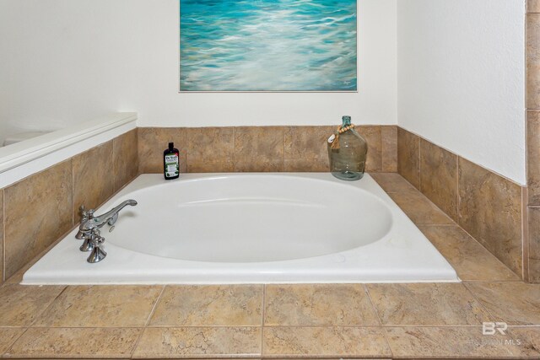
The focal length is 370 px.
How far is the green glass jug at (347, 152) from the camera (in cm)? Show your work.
Opposite edges: (347, 115), (347, 180)
Real span ≈ 35.8 cm
Span in the image = 180 - 115 = 65 px
Distance = focal length * real span / span in the image = 370 * 35.8 / 65 = 203.8 cm
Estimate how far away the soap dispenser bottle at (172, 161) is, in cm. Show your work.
Opposite edges: (170, 141), (172, 179)
Real span ≈ 20.8 cm
Span in the image = sqrt((172 - 170)^2 + (179 - 141)^2) = 38 px
Distance = focal length * real span / span in the image = 370 * 20.8 / 38 = 202.5 cm
